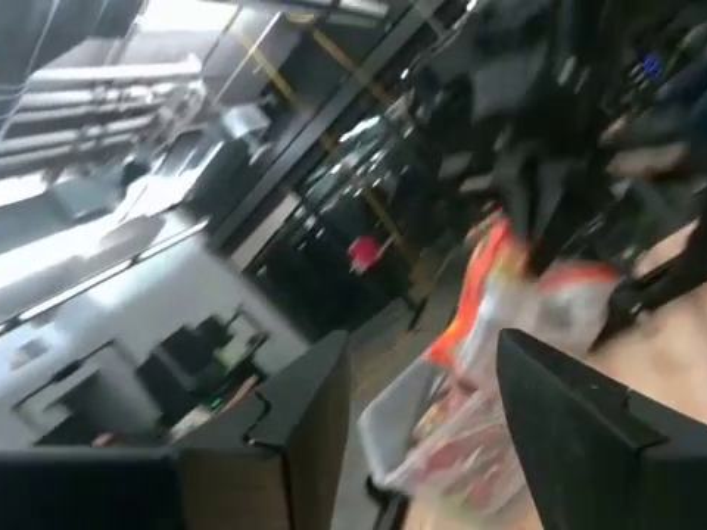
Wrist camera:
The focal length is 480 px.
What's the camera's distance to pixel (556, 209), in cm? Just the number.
30.9
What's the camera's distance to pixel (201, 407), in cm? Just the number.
404.8
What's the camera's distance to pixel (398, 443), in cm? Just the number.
73.8
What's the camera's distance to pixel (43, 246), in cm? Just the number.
377.3
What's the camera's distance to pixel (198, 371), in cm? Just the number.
421.2
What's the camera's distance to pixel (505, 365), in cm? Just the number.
9.7
